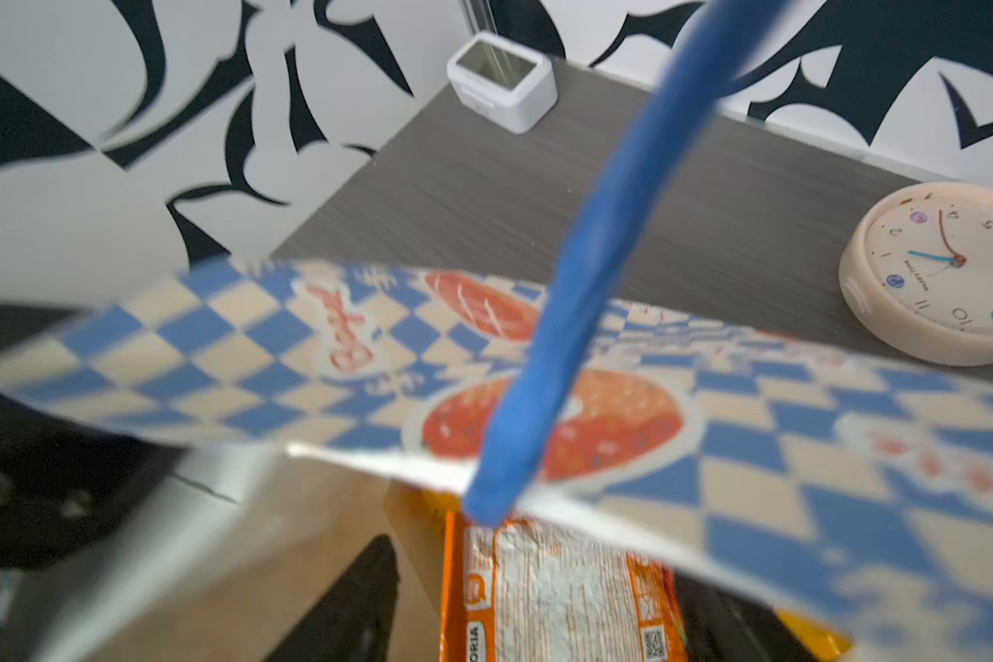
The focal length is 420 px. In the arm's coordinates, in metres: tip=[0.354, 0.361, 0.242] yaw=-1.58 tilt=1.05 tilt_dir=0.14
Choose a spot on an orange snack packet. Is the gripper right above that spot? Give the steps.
Orange snack packet: pixel (547, 605)
Going straight down, the gripper lands at: (594, 569)
Offset right in the image ≈ -0.020 m
Offset up in the image ≈ -0.013 m
Image right, in the arm's axes = (cos(yaw), sin(yaw)) = (cos(-1.58), sin(-1.58)) = (-0.009, -1.000)
Image up, in the arm's axes = (-sin(yaw), cos(yaw)) = (1.000, -0.009)
Move = offset right × image right + offset up × image up = -0.020 × (-0.009, -1.000) + (-0.013) × (1.000, -0.009) = (-0.013, 0.020) m
New position = tip + move = (0.354, 0.361) + (-0.013, 0.020) = (0.341, 0.381) m
Length of the move = √((-0.013)² + 0.020²) = 0.024 m
Lined up (within 0.02 m)? 0.024 ≥ 0.02, so no
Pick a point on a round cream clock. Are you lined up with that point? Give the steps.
Round cream clock: pixel (962, 268)
Going straight down, the gripper lands at: (594, 569)
Offset right in the image ≈ 0.259 m
Offset up in the image ≈ 0.168 m
Image right, in the arm's axes = (cos(yaw), sin(yaw)) = (cos(-1.58), sin(-1.58)) = (-0.009, -1.000)
Image up, in the arm's axes = (-sin(yaw), cos(yaw)) = (1.000, -0.009)
Move = offset right × image right + offset up × image up = 0.259 × (-0.009, -1.000) + 0.168 × (1.000, -0.009) = (0.166, -0.261) m
New position = tip + move = (0.354, 0.361) + (0.166, -0.261) = (0.520, 0.100) m
Length of the move = √(0.166² + (-0.261)²) = 0.309 m
Lined up (within 0.02 m)? 0.309 ≥ 0.02, so no
